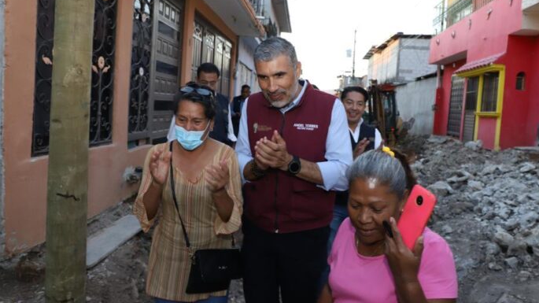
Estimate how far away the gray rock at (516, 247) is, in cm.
491.8
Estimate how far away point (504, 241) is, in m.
5.16
